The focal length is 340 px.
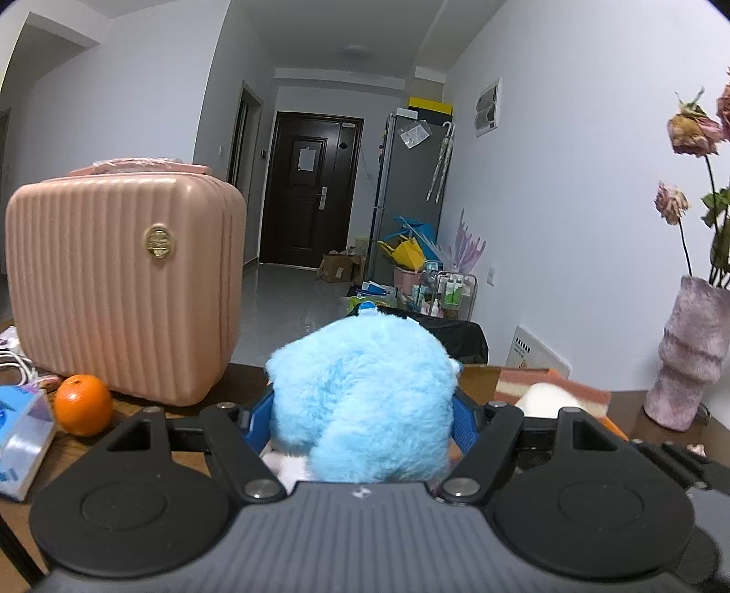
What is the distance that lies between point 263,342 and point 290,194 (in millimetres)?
2720

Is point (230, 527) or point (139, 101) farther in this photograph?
point (139, 101)

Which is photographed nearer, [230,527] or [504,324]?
[230,527]

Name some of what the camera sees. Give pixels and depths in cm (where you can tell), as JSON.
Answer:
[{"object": "brown table", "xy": [77, 455]}, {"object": "pink ribbed suitcase", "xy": [122, 292], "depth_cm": 25.7}, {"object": "fluffy blue plush toy", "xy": [365, 397], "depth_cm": 12.0}]

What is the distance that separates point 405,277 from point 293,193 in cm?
253.9

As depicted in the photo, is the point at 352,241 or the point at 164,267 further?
the point at 352,241

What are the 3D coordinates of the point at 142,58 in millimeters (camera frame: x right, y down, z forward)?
(-1794, -2004, 1771)

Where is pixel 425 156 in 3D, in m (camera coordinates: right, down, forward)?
(0.517, -1.242, 2.634)

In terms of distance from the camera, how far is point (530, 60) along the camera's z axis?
123.9cm

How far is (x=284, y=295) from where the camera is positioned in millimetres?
3343

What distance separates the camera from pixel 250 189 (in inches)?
140.02

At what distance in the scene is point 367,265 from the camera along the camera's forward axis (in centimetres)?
306.3

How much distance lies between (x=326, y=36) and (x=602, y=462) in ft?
12.530

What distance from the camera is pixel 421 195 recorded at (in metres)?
2.735

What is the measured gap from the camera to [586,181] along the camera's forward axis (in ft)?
3.084

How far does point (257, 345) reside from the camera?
2.195 metres

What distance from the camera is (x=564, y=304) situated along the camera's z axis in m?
1.058

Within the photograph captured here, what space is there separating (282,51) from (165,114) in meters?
1.921
